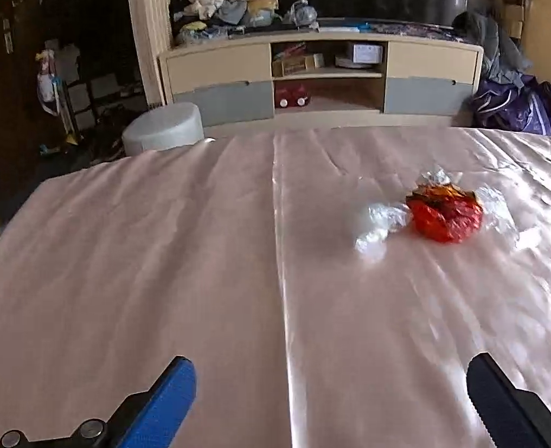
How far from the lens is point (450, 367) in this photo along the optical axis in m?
0.178

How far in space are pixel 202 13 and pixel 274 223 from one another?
4.960 feet

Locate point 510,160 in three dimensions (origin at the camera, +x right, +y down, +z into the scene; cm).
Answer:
(33.9, -10.6, 40.0)

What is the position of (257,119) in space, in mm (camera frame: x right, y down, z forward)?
(-91, -480, 1483)

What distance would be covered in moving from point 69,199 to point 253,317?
37.3 cm

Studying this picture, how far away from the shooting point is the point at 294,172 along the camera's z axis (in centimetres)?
39.3

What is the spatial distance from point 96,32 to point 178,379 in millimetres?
2008

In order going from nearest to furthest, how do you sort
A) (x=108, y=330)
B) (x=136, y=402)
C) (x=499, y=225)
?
(x=136, y=402) → (x=108, y=330) → (x=499, y=225)

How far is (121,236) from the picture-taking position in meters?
0.335

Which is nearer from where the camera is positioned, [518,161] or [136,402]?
[136,402]

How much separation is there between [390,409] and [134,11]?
1.535 m

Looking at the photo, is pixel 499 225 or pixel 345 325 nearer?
pixel 345 325

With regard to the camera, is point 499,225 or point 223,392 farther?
point 499,225

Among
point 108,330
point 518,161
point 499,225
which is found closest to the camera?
point 108,330

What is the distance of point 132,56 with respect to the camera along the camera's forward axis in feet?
4.967

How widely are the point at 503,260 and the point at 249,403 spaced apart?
244 mm

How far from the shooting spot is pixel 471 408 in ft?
0.501

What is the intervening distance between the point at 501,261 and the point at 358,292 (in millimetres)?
139

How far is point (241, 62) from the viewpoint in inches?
52.42

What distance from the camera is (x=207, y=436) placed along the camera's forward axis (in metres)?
0.165

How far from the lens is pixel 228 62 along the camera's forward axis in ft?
4.358

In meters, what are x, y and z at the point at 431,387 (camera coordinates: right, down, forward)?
(0.094, 0.100, 0.170)

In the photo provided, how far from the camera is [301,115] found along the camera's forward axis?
1477mm
